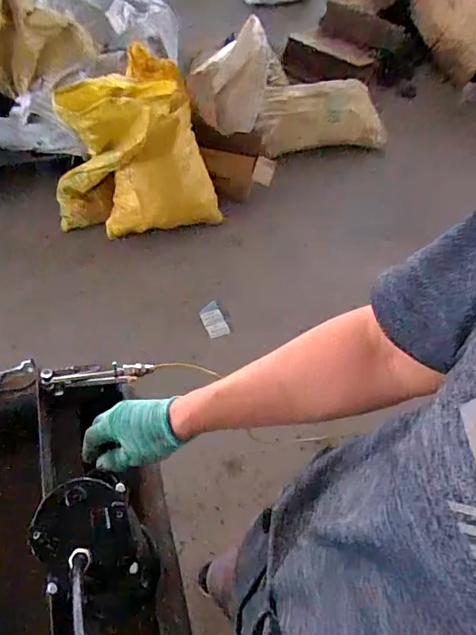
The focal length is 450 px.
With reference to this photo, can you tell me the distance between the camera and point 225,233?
6.752 feet

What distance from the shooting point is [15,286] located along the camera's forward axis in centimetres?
187.0

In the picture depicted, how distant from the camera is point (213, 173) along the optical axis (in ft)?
6.36

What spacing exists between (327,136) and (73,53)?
1.20m

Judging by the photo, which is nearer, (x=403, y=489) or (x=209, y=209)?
(x=403, y=489)

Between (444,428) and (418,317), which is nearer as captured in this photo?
(444,428)

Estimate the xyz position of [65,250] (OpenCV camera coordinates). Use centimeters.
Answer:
(-76.2, -29.2, 190.3)

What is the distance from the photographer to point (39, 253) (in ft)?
6.21

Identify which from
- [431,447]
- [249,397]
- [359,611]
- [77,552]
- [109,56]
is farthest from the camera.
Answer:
[109,56]

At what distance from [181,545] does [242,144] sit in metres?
1.57

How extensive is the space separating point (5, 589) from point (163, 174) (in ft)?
4.73

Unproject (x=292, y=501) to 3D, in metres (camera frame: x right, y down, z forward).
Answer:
(0.048, 0.175, 0.434)

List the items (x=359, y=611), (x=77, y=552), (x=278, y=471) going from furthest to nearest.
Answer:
1. (x=278, y=471)
2. (x=77, y=552)
3. (x=359, y=611)

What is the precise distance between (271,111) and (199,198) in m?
0.75

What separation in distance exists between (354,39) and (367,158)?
0.54m

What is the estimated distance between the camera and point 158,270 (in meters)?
2.00

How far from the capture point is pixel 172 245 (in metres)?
1.99

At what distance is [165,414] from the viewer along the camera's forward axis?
1.649 ft

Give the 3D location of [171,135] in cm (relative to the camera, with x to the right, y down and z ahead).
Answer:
(-25.6, -65.3, 166.9)

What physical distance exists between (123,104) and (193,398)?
123.4 centimetres

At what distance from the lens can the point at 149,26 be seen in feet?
6.24

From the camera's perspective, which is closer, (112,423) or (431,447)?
(431,447)

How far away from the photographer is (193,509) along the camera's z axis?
50.62 inches
